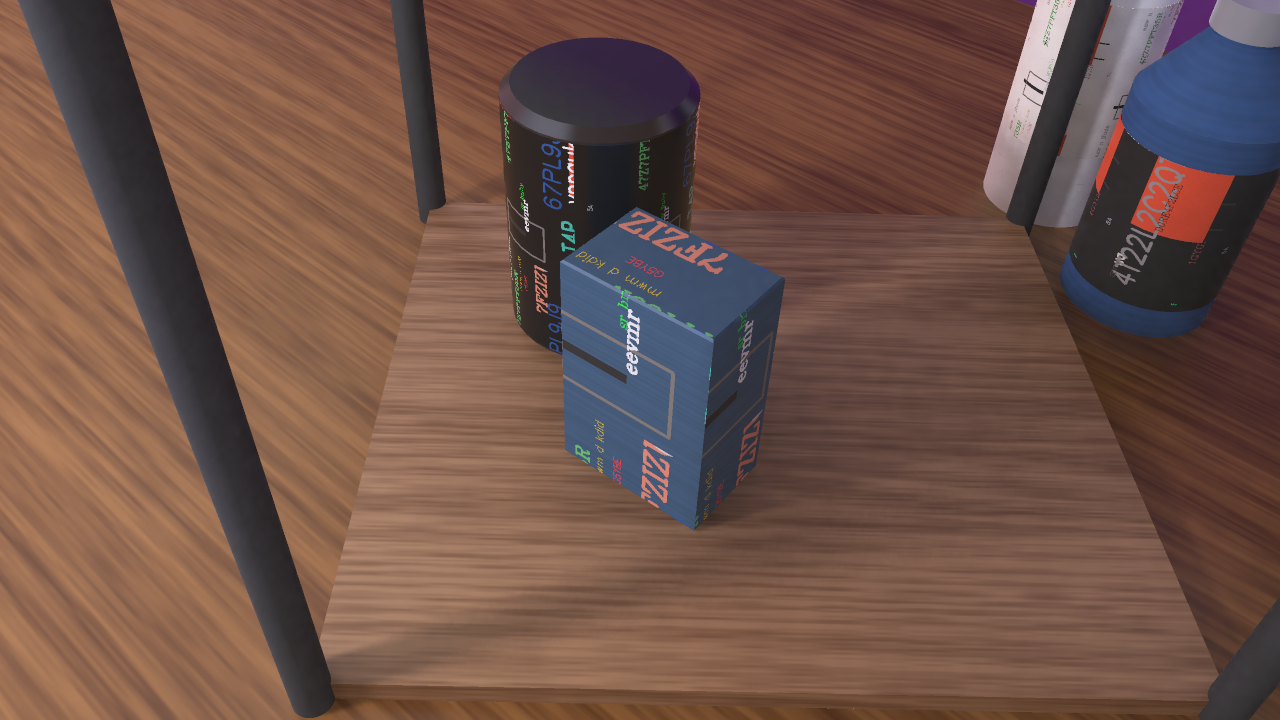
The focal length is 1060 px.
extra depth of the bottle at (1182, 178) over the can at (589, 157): 6 cm.
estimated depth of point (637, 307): 33 cm.
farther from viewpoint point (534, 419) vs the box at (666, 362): Point (534, 419).
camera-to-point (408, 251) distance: 50 cm.
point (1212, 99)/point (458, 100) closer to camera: Point (1212, 99).
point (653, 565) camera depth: 36 cm.
